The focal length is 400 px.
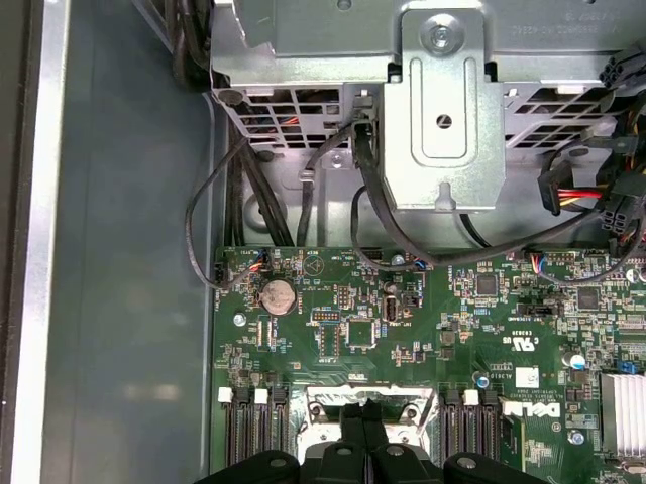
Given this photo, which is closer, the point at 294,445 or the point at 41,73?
the point at 41,73

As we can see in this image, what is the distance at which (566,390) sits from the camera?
0.227 m

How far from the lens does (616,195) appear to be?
15.1 cm

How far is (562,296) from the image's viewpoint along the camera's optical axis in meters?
0.229

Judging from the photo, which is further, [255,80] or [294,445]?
[294,445]

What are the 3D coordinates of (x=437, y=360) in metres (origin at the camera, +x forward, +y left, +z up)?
(0.232, -0.068, -0.066)

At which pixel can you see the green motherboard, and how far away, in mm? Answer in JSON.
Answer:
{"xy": [404, 334], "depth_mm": 234}

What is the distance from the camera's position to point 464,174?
0.158m

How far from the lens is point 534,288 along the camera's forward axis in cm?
23.2

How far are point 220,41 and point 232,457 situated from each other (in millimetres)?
218

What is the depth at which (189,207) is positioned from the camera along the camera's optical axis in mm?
206

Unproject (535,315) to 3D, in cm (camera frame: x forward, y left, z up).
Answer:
(22.7, -12.2, -3.8)

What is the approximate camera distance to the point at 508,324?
9.12 inches

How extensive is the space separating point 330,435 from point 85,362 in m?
0.139

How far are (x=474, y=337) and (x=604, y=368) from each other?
7.5 cm

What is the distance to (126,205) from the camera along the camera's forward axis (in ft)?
0.488

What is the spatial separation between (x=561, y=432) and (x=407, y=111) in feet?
0.660

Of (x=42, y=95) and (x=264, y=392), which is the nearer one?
(x=42, y=95)
